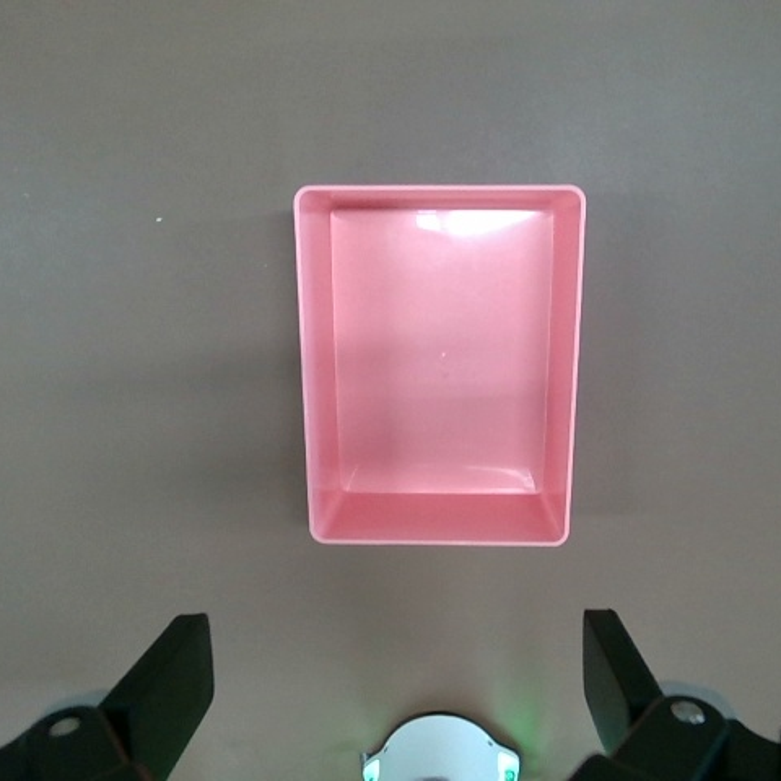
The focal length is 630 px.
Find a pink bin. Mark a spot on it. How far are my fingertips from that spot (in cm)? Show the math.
Where the fingertips would meet: at (398, 622), depth ≈ 16.4 cm
Pink bin: at (441, 292), depth ≈ 63.0 cm
Forward = object depth - fingertip depth = 63.0 - 16.4 = 46.6 cm
Right of the fingertips ≈ 1.3 cm
Down from the fingertips ≈ -16.0 cm
Straight-line distance = √(forward² + right² + down²) = √(46.6² + 1.3² + (-16.0)²) = 49.3 cm
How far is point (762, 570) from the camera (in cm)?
69.2
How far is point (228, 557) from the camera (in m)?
0.707
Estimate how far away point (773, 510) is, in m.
0.675
